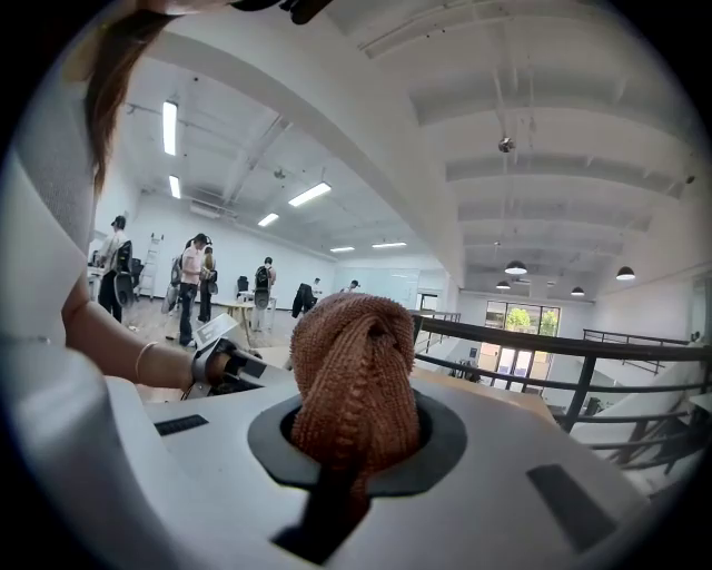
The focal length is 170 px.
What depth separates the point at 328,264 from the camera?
7.506 meters

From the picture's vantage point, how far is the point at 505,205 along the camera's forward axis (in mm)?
3019

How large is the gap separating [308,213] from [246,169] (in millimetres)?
2547

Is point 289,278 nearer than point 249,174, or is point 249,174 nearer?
point 249,174

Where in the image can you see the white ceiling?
[535,90]

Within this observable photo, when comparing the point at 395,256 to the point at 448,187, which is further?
the point at 395,256

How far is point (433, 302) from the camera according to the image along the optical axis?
6.135 m

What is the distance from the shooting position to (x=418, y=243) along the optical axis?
19.168 ft

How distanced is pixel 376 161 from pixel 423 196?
46.68 inches

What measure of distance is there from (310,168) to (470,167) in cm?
341.4

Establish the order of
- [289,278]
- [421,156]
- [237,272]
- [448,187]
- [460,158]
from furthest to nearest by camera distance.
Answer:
[289,278] > [237,272] > [448,187] > [460,158] > [421,156]

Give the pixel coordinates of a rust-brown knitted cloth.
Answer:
(354, 377)

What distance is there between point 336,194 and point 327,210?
1062mm

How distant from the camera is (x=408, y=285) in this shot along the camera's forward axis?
20.158 feet

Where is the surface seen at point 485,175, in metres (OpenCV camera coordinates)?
(2.454, -2.195, 2.484)

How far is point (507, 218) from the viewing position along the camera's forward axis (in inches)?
131.67

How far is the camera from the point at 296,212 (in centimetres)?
546.3

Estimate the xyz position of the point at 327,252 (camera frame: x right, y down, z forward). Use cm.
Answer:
(-134.5, -145.4, 680.2)

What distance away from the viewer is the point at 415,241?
586.5 cm
